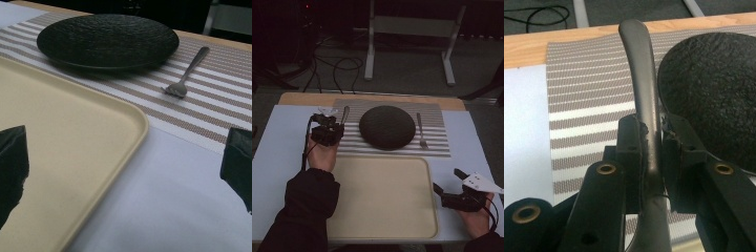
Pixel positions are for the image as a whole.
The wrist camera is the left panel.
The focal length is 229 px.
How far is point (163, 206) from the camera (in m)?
0.163
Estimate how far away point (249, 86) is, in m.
0.280
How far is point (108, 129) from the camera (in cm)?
21.9
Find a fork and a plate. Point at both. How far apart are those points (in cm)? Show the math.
Fork: pixel (188, 71), depth ≈ 30.0 cm
Plate: pixel (107, 40), depth ≈ 36.3 cm
Gap in the image plane ≈ 12.3 cm
Depth gap = 36.3 - 30.0 = 6.3 cm
Distance = sqrt(gap in the image plane^2 + depth gap^2) = sqrt(12.3^2 + 6.3^2) = 13.8 cm
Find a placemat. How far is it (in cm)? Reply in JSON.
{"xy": [220, 94], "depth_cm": 26.6}
